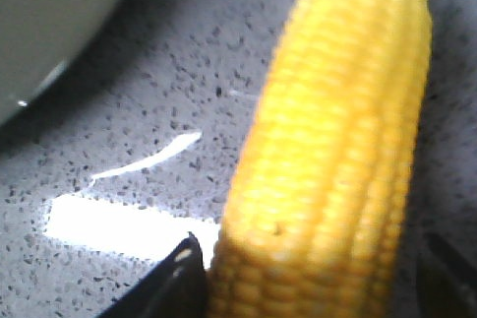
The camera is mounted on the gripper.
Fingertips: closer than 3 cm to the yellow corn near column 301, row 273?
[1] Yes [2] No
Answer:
[1] Yes
